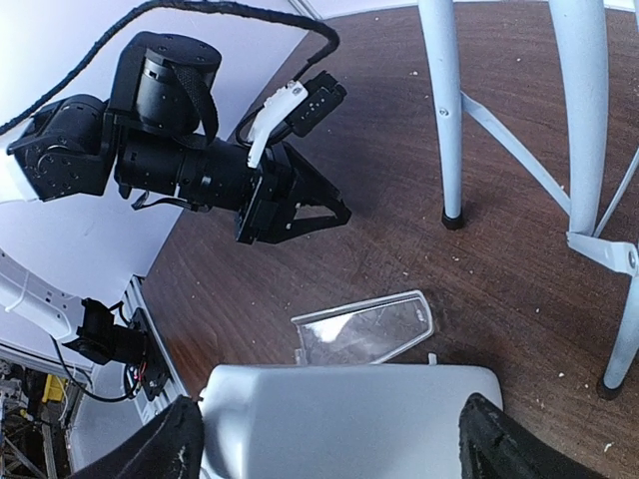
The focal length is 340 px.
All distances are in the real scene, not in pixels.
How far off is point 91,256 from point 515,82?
0.782m

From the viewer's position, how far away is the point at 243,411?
88mm

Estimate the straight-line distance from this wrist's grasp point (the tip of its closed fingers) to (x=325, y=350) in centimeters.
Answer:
22.6

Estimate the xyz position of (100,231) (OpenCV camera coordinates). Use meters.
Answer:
(-0.457, -0.013, 0.588)

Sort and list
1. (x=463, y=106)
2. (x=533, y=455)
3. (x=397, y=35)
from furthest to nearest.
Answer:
(x=397, y=35)
(x=463, y=106)
(x=533, y=455)

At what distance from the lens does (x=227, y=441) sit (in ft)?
0.273

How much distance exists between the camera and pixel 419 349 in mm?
261

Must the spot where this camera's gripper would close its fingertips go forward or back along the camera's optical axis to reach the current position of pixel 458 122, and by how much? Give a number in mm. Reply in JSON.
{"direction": "forward", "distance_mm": 64}

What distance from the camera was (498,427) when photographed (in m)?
0.068

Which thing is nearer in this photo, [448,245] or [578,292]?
[578,292]

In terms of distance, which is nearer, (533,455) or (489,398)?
(533,455)

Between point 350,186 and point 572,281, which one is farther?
point 350,186

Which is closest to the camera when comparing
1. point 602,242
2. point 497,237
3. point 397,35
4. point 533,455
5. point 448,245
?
point 533,455

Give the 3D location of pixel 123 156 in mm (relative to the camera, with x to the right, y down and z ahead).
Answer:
(-150, -61, 218)

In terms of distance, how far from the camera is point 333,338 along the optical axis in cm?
31.3

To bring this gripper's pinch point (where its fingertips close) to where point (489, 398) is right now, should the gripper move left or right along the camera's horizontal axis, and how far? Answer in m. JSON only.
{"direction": "right", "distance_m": 0.103}

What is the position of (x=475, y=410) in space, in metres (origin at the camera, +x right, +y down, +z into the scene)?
(0.043, 0.049, 0.081)

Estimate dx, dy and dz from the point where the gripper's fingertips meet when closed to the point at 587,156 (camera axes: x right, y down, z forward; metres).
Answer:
(0.119, -0.092, 0.028)

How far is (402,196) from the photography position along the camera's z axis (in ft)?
1.101

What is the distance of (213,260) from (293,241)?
0.162 meters

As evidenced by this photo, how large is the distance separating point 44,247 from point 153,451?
0.695 meters

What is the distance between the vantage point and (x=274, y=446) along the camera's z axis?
0.084 m

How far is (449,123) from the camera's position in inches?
6.15

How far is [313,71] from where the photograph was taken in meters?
0.563

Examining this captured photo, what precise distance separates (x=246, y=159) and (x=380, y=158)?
17.1 cm

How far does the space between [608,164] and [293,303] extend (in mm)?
343

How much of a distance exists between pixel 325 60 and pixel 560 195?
0.490m
